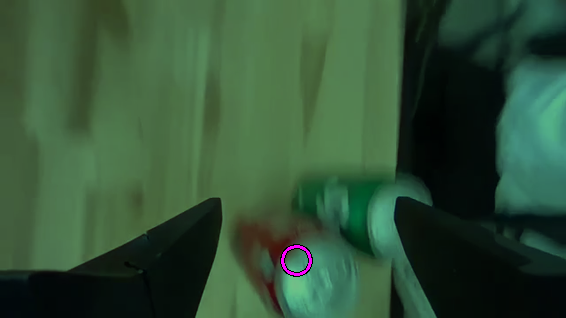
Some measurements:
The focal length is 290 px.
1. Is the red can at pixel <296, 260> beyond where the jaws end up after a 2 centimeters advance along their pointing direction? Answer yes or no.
yes
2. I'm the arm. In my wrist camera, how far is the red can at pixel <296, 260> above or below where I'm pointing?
down by 5.6 centimeters
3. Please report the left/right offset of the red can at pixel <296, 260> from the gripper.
left by 0.3 centimeters
